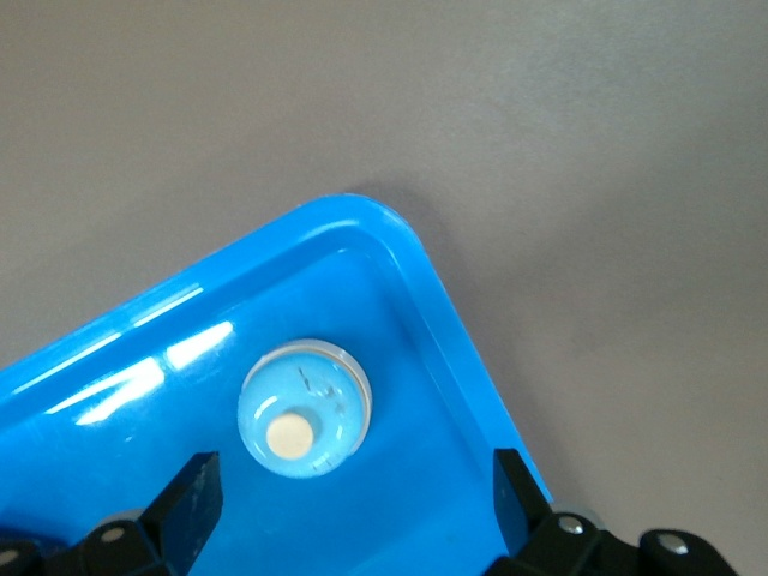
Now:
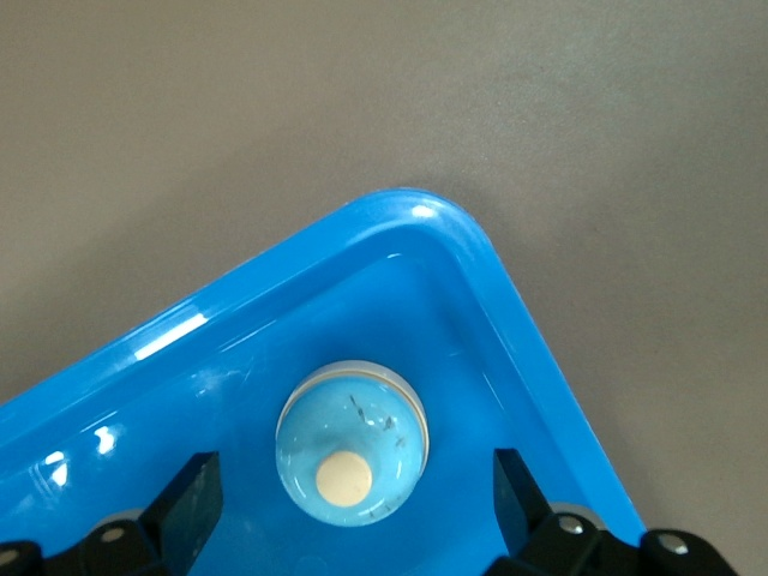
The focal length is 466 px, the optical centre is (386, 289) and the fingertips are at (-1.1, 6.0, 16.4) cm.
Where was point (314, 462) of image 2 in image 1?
[266, 423]
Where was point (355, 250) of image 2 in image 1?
[309, 244]
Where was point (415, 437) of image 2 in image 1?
[355, 405]
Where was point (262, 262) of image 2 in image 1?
[229, 252]
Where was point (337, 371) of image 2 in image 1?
[292, 347]
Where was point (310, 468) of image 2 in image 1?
[263, 428]
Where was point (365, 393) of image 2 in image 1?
[312, 366]
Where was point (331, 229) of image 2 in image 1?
[289, 226]
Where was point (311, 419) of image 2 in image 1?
[266, 388]
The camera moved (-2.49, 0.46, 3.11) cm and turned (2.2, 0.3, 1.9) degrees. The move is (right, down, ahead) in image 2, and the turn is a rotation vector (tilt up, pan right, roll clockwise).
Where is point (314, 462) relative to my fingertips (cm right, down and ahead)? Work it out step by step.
Match in image 1: (266, 423)
Lens distortion: small
With the camera's turn undone = (266, 423) rotated by (-2.2, -0.3, -1.9) degrees = (267, 447)
Parallax in x = 267 - 314 = -47 px
Pixels from centre = 267 - 386 = -119 px
Depth = (focal length * move right - pixels from centre * move ahead) / parallax = (466 * (-2.49) - (-119) * 3.11) / (-47) = (-1160.34 - (-370.09)) / (-47) = -790.25 / (-47) = 16.8 cm
Right of the camera = (x - centre x) * depth / focal length = (314 - 386) * 16.8 / 466 = -2.6 cm
Down from the camera = (y - centre y) * depth / focal length = (462 - 289) * 16.8 / 466 = 6.2 cm
Offset = (right, down, depth) - fingertips = (-2.6, 6.2, 16.8) - (-1.1, 6.0, 16.4) = (-1.5, 0.2, 0.4) cm
Would closing now pinch that exact spot? yes
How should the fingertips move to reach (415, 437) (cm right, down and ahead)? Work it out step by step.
Match in image 1: (355, 405)
Lens distortion: small
With the camera's turn undone = (355, 405) rotated by (-2.2, -0.3, -1.9) degrees = (356, 425)
Parallax in x = 356 - 415 = -59 px
Pixels from centre = 356 - 386 = -30 px
Depth = (focal length * move right - pixels from centre * move ahead) / parallax = (466 * (-2.49) - (-30) * 3.11) / (-59) = (-1160.34 - (-93.3)) / (-59) = -1067.04 / (-59) = 18.1 cm
Right of the camera = (x - centre x) * depth / focal length = (415 - 386) * 18.1 / 466 = 1.1 cm
Down from the camera = (y - centre y) * depth / focal length = (437 - 289) * 18.1 / 466 = 5.7 cm
Offset = (right, down, depth) - fingertips = (1.1, 5.7, 18.1) - (-1.1, 6.0, 16.4) = (2.2, -0.3, 1.7) cm
Would closing now pinch that exact spot? no
